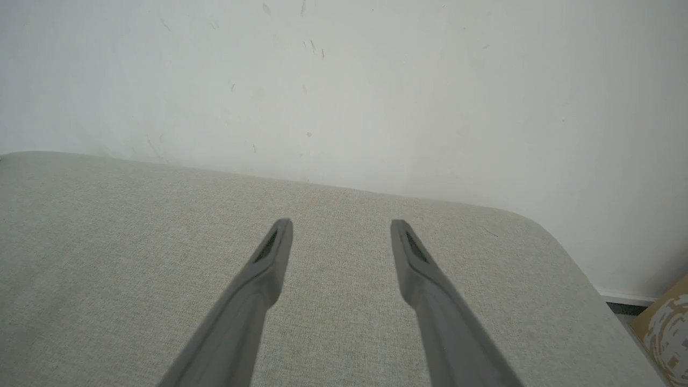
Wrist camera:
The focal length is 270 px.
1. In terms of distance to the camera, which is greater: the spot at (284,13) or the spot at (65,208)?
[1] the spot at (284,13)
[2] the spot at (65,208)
1
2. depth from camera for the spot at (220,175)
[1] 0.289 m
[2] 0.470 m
2
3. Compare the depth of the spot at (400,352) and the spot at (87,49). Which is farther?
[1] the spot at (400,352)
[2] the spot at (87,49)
2
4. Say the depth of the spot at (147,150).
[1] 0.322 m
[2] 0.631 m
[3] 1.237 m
2
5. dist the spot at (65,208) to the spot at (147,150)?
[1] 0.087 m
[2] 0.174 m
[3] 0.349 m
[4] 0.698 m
3
